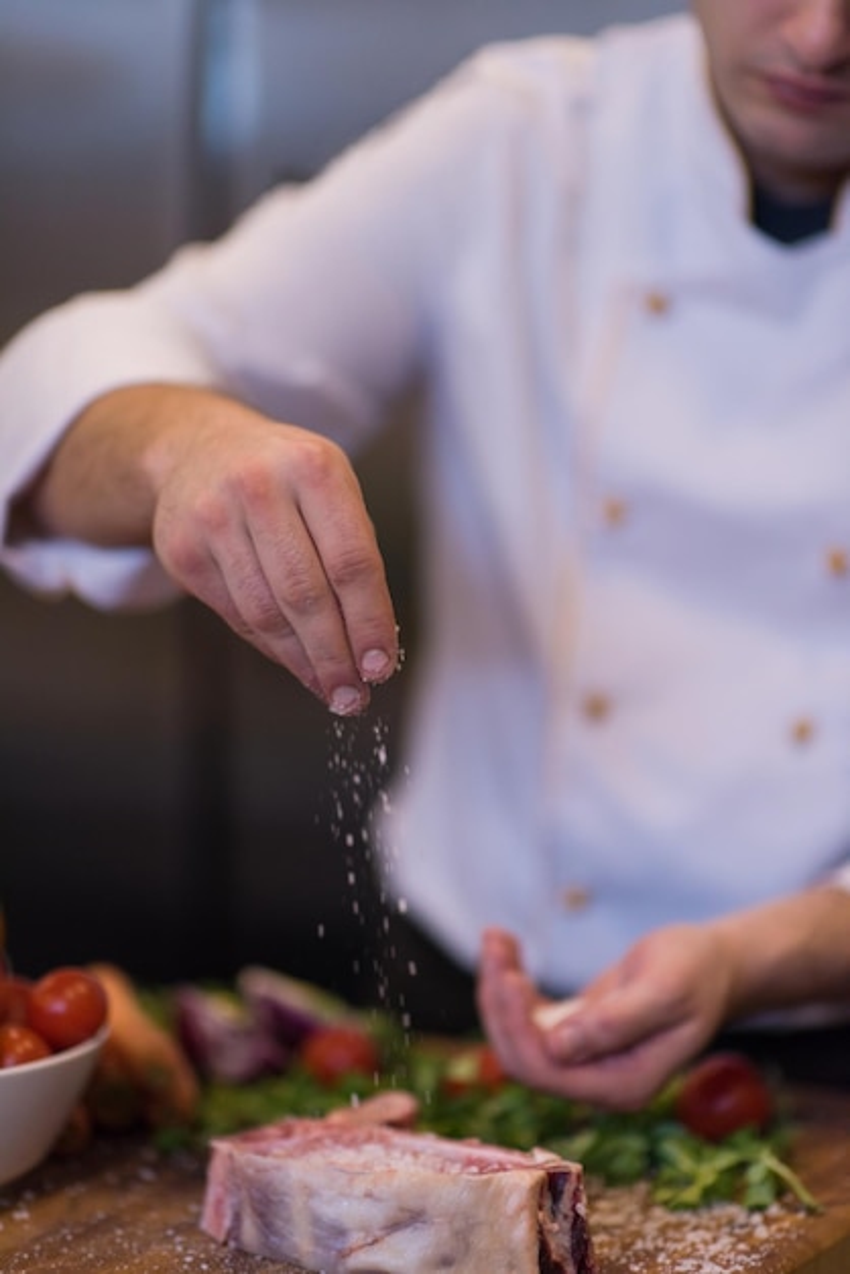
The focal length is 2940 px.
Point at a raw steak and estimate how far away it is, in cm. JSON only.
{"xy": [397, 1203], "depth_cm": 133.7}
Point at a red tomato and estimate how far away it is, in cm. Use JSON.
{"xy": [722, 1097], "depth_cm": 154.0}
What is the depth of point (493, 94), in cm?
175.8
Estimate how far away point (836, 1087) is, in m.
1.669
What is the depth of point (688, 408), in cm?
170.6
